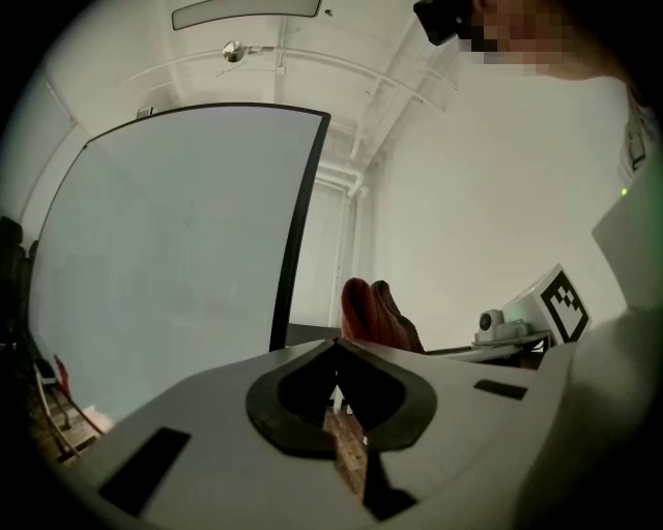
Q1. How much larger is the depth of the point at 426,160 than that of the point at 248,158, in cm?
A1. 101.5cm

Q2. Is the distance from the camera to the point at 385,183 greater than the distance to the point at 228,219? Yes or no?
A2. yes

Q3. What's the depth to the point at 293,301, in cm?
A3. 164.8cm

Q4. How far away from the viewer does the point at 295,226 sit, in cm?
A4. 22.0cm

